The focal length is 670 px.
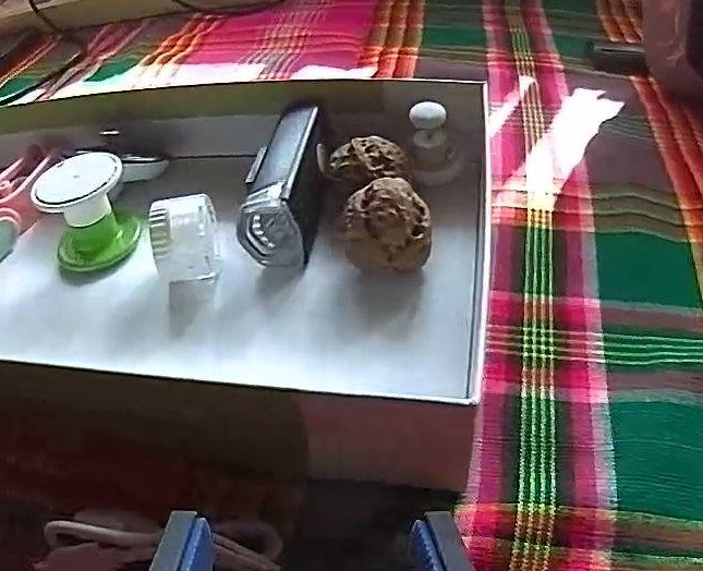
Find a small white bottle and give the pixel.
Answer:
(429, 134)

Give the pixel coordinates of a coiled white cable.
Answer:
[100, 543]

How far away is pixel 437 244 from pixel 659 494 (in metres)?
0.108

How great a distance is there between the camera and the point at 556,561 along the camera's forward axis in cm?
14.0

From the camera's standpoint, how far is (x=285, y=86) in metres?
0.247

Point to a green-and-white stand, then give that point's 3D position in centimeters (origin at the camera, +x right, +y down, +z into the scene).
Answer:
[91,209], at (-8.9, -2.8, 21.8)

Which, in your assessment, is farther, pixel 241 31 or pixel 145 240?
pixel 241 31

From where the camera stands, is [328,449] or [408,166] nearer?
[328,449]

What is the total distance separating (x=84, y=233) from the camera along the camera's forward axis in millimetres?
223

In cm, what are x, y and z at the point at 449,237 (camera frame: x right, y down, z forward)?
(3.3, -1.6, 22.3)

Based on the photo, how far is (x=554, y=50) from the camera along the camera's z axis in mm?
346

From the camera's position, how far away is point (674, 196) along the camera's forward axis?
23.8cm

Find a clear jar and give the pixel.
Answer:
(190,238)

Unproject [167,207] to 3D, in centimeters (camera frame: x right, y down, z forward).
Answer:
(-5.7, -2.5, 20.4)

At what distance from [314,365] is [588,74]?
0.228 metres

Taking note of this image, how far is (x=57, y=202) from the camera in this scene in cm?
20.8

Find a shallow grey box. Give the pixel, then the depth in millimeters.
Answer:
(134,385), 145 millimeters

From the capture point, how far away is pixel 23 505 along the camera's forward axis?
161 mm

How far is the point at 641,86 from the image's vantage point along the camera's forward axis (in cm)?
30.9

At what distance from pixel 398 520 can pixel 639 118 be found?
227mm

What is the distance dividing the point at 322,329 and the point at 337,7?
292 mm
